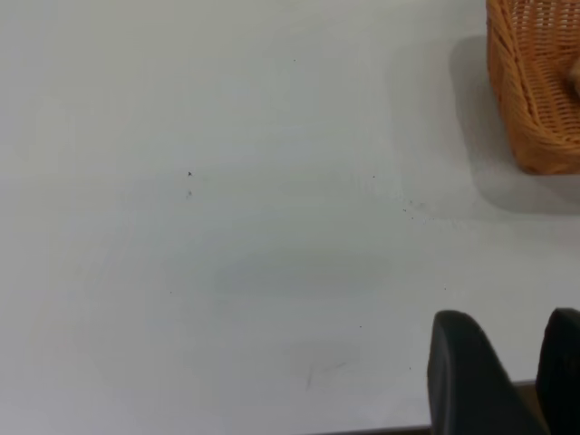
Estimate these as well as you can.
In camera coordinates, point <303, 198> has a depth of 19.2 in.
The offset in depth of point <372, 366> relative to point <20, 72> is -5.3 in.
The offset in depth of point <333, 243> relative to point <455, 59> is -3.4 in.
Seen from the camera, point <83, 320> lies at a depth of 17.4 in.
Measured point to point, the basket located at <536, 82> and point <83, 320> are 17.7 in apart.
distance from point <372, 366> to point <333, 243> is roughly 4.2 in
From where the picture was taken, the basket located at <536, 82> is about 20.4 in away.
